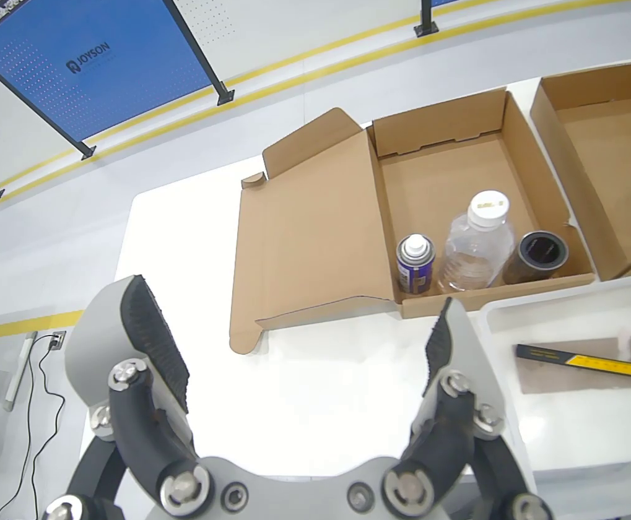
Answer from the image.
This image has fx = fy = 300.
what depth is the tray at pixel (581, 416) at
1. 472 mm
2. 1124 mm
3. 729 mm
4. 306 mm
4. 306 mm
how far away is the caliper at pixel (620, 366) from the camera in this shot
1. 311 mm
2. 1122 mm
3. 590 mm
1. 311 mm
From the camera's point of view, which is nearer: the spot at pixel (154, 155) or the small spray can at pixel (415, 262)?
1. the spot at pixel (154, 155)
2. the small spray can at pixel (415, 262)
2. the small spray can at pixel (415, 262)
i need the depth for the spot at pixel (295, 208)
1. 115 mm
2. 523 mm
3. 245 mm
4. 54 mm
2. 523 mm
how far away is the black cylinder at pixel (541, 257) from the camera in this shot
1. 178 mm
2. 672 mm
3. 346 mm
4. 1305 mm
3. 346 mm
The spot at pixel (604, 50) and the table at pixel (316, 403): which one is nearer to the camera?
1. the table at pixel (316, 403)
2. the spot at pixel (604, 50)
1. the table at pixel (316, 403)
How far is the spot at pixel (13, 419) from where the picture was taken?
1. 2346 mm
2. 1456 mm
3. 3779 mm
2. 1456 mm
